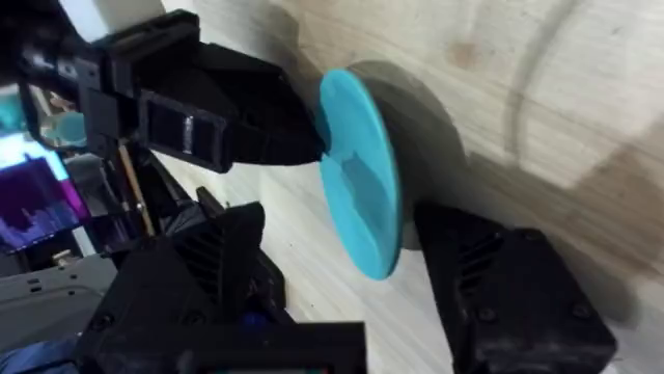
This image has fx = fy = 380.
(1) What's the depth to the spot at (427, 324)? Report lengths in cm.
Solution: approx. 24.9 cm
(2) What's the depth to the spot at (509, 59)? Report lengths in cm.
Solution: approx. 14.4 cm
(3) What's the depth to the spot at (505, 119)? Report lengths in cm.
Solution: approx. 15.4 cm
